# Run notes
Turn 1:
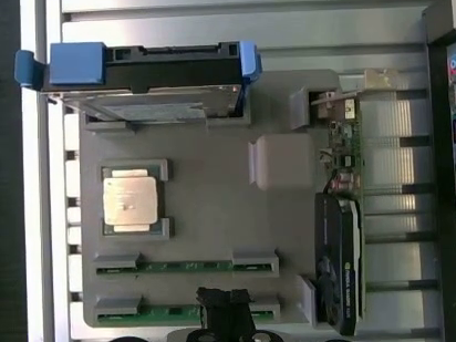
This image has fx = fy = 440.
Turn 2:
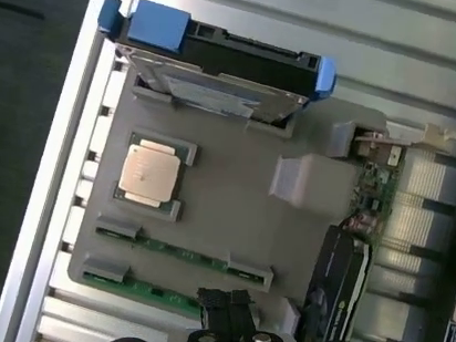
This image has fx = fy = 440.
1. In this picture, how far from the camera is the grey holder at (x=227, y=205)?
roughly 36.0 cm
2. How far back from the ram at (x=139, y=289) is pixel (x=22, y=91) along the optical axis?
roughly 85.7 cm
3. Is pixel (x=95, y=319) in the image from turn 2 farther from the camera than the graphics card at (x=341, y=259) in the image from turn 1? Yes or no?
yes
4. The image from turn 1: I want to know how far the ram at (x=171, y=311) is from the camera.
roughly 35.1 cm
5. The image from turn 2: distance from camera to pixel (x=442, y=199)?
roughly 37.3 cm
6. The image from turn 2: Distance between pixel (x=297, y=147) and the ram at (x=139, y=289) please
roughly 16.9 cm
